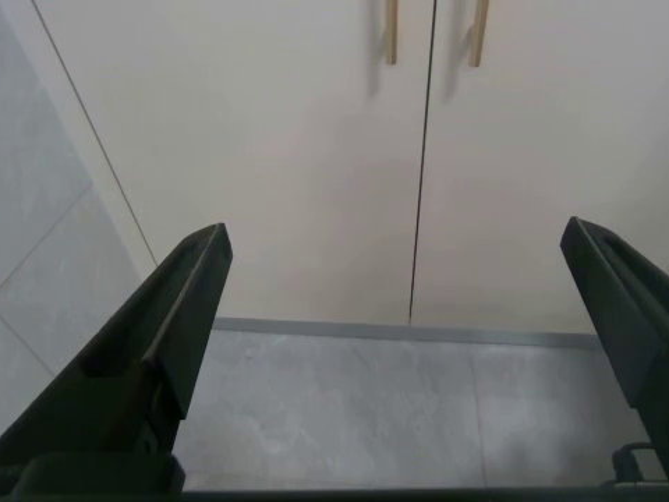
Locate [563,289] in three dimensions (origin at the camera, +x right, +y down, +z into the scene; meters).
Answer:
(0.341, 0.057, 0.651)

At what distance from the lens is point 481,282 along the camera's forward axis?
662 millimetres

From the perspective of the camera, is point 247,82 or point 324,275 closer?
point 247,82

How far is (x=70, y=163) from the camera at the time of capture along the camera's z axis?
1.873 ft

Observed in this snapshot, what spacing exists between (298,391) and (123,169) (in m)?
0.45

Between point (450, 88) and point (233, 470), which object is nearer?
point (450, 88)

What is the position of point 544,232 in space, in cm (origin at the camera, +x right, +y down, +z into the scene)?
(27.7, -2.6, 58.2)

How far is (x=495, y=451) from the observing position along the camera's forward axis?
0.70m

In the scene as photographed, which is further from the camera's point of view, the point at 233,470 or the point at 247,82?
the point at 233,470

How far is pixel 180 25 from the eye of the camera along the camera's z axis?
0.45 metres

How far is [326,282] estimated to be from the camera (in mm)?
699

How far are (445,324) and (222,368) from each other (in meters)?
0.41

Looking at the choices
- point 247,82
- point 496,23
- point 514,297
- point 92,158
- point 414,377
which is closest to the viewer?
point 496,23

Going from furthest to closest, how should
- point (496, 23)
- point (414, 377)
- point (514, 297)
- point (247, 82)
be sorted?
point (414, 377)
point (514, 297)
point (247, 82)
point (496, 23)

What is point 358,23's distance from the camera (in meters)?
0.43

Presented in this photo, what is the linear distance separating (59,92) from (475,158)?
0.48 m

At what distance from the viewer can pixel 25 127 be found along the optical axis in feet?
1.66

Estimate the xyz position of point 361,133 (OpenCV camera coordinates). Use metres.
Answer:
(0.030, -0.134, 0.513)

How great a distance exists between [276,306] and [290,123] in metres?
0.34

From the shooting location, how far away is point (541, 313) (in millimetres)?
694

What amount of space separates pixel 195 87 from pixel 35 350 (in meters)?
0.35

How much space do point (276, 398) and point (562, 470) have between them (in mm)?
474

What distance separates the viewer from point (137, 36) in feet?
1.53
